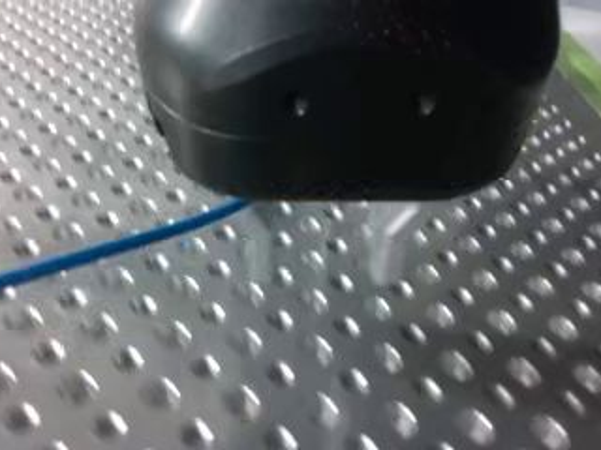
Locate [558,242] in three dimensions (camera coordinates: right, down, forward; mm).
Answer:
(100, 7, 225)

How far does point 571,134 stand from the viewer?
32.0cm

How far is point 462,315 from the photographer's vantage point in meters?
0.18

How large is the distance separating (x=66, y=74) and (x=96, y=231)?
138 mm

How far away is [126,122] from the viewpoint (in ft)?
0.84

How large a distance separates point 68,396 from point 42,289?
4.1cm

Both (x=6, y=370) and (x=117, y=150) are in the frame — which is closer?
(x=6, y=370)

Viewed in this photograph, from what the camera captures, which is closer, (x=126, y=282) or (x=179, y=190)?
(x=126, y=282)

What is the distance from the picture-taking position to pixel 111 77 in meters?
0.29

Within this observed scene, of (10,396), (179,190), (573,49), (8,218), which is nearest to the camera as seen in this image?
(10,396)

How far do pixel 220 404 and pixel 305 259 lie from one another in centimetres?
6.6

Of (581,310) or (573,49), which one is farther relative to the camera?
(573,49)

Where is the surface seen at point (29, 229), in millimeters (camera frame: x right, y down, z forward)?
(-89, 2, 185)

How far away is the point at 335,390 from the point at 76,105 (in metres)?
0.19

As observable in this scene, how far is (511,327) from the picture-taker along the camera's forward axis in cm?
18.0

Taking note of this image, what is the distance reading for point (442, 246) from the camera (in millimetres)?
212

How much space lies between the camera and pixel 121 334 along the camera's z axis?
154 millimetres

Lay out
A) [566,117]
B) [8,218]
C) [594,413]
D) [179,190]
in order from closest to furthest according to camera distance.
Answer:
[594,413] → [8,218] → [179,190] → [566,117]

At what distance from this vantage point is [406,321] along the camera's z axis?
175 millimetres

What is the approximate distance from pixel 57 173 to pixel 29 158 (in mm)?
16

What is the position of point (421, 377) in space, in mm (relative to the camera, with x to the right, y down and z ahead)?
(33, 42, 158)

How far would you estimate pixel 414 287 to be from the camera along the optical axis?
0.19 meters
